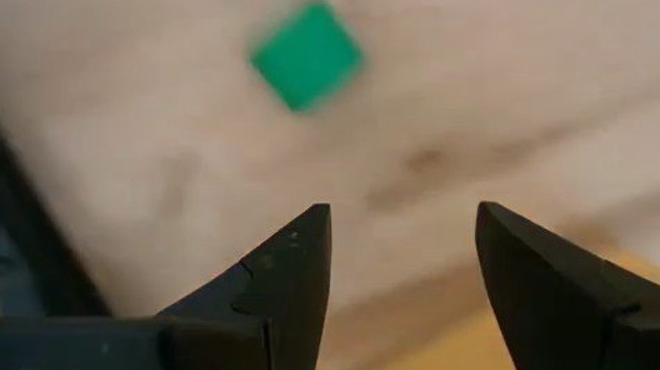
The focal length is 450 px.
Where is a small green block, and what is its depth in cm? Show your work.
Location: (307, 60)
Endpoints: (273, 89), (343, 28)
Size in pixels = √((343 - 273)² + (89 - 28)²) = 93 px
Actual size ≈ 3.6 cm
Depth = focal length × actual size / size in pixels = 450 × 3.6 / 93 = 17.4 cm
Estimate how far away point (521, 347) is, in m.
0.082
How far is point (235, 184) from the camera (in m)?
0.192
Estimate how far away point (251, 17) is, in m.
0.174
